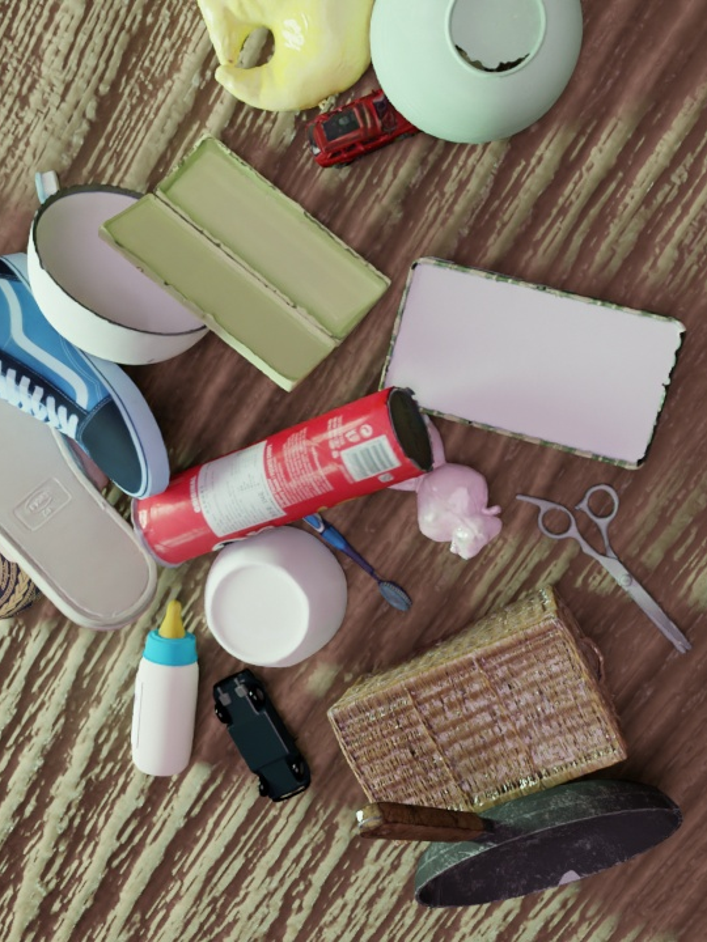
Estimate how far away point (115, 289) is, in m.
0.87
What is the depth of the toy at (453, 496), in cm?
91.6
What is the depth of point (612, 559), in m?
0.91
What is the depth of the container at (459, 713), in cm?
90.2
